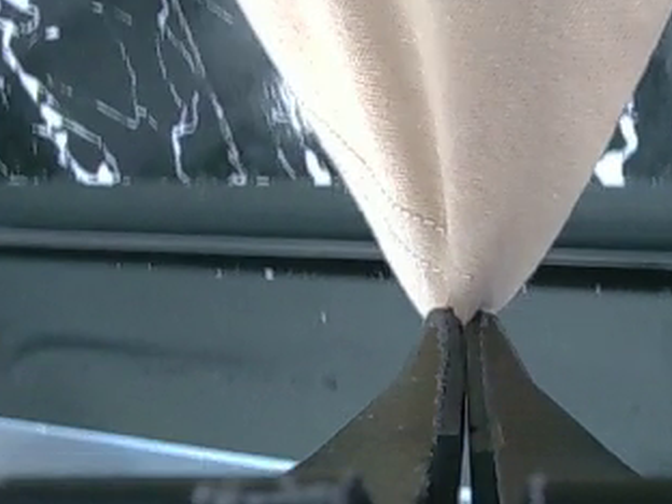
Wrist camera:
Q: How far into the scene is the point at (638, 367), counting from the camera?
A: The z-distance from the camera to the point at (638, 367) is 11.6 in.
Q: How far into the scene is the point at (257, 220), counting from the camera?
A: The z-distance from the camera to the point at (257, 220) is 13.5 in.
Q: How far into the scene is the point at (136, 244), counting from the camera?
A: The z-distance from the camera to the point at (136, 244) is 15.2 in.
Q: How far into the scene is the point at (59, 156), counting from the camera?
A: The z-distance from the camera to the point at (59, 156) is 14.4 in.
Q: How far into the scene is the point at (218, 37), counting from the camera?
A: The z-distance from the camera to the point at (218, 37) is 11.4 in.
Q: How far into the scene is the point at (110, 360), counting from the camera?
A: The z-distance from the camera to the point at (110, 360) is 17.4 in.
